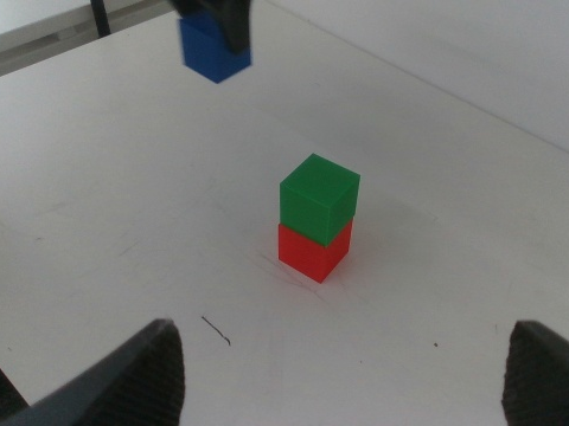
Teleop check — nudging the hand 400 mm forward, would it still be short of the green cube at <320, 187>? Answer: Nope
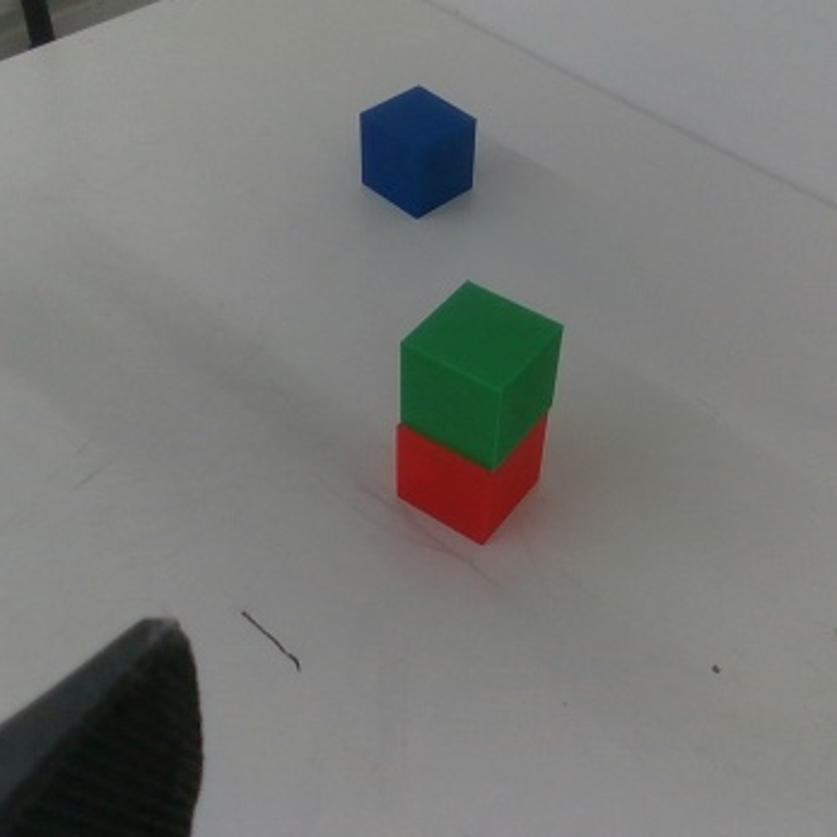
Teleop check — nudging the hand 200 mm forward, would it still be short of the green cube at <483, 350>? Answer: Yep
